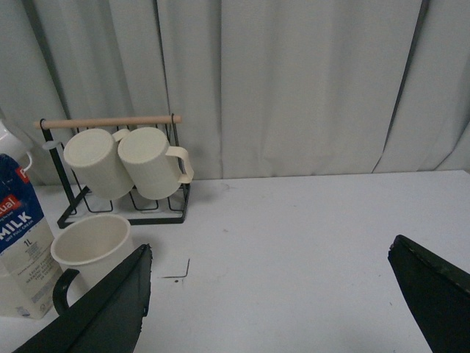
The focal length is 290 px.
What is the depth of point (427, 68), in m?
0.50
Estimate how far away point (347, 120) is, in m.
0.56
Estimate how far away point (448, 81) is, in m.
0.51
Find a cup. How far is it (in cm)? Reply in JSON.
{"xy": [149, 158], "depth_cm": 42.4}
